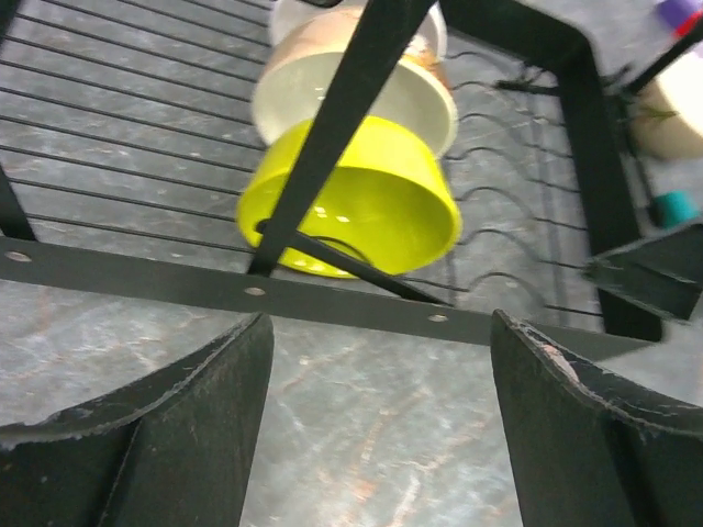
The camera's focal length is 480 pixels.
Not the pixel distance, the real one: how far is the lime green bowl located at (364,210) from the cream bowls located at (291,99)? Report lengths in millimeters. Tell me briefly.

~74 millimeters

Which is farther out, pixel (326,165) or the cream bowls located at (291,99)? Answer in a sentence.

The farther one is the cream bowls located at (291,99).

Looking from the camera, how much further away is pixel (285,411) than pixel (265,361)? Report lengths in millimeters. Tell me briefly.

Around 127 millimeters deeper.

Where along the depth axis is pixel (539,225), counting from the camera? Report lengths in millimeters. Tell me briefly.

Somewhere near 385 millimeters.

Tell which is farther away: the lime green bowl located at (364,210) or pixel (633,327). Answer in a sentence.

That would be pixel (633,327).

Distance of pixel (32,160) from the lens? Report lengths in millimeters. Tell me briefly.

Close to 276 millimeters.

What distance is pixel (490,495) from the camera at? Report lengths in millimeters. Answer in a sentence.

It's about 280 millimeters away.

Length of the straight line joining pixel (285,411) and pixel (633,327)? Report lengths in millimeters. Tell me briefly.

Just about 254 millimeters.

